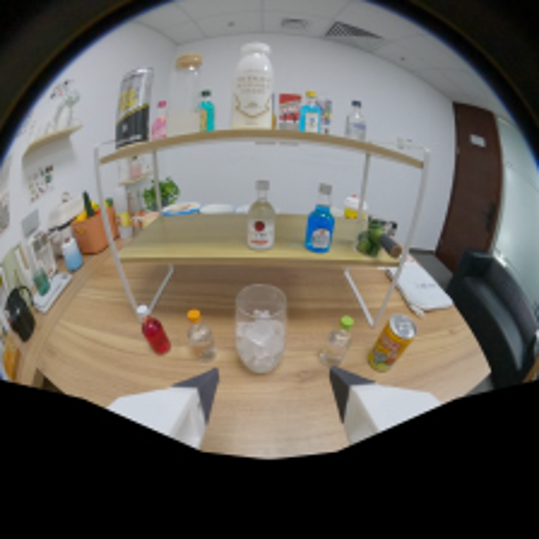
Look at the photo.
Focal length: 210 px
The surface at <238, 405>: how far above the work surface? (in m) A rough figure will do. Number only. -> 0.00
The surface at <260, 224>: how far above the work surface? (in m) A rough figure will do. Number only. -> 0.20
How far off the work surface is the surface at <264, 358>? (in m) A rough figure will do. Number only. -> 0.06
